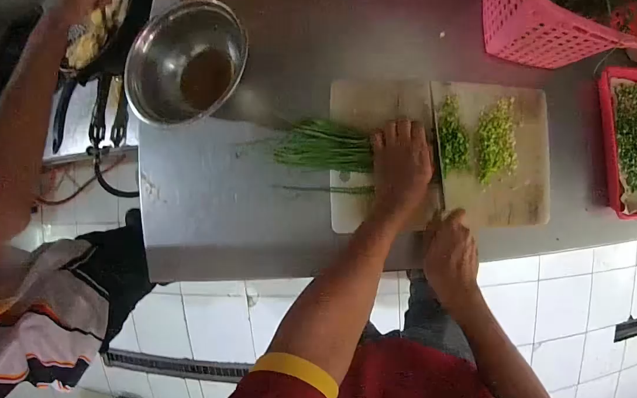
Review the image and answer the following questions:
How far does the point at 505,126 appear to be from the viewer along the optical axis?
0.499 metres

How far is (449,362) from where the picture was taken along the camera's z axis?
392 millimetres

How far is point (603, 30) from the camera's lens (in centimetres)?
28.4

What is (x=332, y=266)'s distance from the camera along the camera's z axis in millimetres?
377

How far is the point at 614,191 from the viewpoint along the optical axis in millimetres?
458

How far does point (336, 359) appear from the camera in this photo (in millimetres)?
328

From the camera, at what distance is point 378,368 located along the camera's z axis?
0.380m

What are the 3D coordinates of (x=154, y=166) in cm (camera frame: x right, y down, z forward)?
(-27.8, -5.3, 55.7)

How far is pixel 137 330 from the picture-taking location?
1438 mm

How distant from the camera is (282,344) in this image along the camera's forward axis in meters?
0.327

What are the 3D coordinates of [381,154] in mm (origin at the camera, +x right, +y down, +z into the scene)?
(86, -62, 490)

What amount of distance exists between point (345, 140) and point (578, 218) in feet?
1.393

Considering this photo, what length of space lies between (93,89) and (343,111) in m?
0.673

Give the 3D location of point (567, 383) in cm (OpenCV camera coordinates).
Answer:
(116.8, 93.1, 127.9)

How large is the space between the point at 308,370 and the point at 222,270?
30.1 cm
